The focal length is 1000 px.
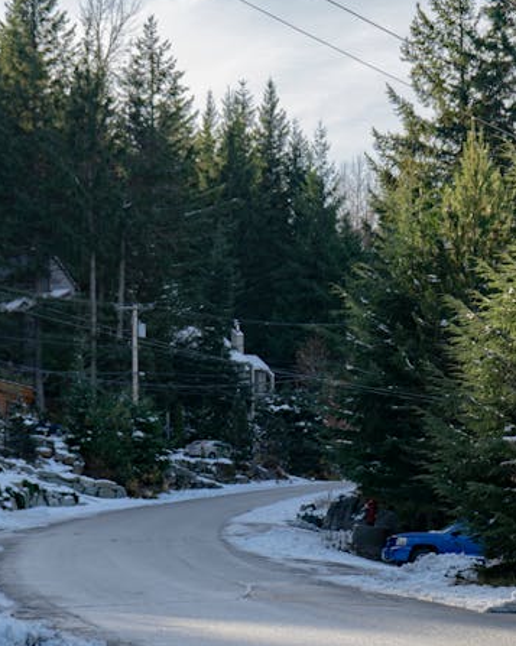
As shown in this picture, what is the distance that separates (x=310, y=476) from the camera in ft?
223

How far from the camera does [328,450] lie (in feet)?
95.9

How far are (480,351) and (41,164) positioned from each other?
1695 inches

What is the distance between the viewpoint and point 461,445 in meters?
17.2

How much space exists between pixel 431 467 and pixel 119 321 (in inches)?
1541

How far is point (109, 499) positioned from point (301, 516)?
10401mm

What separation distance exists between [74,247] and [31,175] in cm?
542

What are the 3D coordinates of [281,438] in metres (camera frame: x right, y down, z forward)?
(1.55, 7.76, 67.05)

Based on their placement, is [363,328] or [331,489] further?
[331,489]

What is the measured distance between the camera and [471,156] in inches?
1176

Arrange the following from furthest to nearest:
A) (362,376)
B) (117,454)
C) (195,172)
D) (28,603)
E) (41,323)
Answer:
(195,172) → (41,323) → (117,454) → (362,376) → (28,603)

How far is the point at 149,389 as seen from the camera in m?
59.2

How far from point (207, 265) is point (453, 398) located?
2039 inches

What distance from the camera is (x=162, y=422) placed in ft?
171

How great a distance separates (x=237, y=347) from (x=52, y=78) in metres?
23.8

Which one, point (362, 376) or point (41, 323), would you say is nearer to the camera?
point (362, 376)

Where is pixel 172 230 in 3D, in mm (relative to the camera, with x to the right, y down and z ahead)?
(-5050, -5480, 59626)

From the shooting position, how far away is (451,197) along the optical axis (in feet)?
94.8

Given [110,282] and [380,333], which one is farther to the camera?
[110,282]

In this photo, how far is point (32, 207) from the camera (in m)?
53.6

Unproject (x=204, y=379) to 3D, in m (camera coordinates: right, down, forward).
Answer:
(-3.39, 3.58, 63.53)

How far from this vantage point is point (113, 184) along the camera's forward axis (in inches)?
2180

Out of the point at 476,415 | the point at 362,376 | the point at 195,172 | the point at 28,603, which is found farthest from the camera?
the point at 195,172
